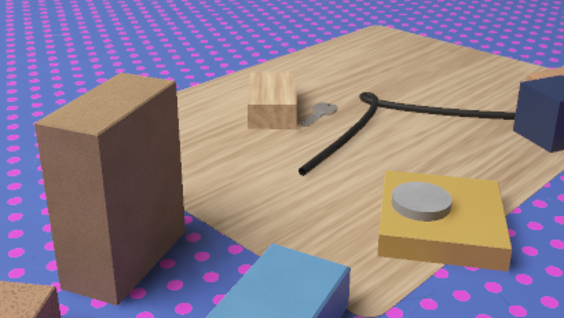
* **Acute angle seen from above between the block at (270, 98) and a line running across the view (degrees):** 90 degrees
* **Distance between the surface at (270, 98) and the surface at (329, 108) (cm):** 5.8 centimeters
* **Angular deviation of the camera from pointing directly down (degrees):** 62 degrees
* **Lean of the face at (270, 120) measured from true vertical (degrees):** 0 degrees
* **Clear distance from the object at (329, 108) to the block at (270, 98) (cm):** 0.4 centimeters
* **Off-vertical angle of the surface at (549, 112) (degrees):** 0 degrees
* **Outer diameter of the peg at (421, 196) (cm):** 3.5 centimeters
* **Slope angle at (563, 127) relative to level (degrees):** 90 degrees
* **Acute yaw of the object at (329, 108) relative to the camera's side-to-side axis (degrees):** 60 degrees
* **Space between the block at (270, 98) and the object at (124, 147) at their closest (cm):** 14.5 centimeters
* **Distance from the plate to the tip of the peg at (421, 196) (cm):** 0.6 centimeters
